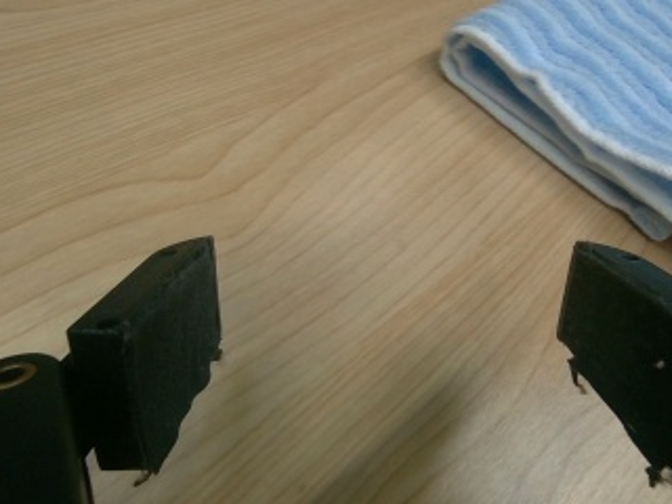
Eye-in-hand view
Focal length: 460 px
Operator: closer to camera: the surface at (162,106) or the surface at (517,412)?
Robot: the surface at (517,412)
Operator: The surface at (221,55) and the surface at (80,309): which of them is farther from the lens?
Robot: the surface at (221,55)
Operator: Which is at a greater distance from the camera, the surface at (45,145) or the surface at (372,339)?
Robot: the surface at (45,145)
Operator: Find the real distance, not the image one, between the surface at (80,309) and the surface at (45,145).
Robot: 0.06 m
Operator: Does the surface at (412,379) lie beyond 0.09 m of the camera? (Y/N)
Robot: Y
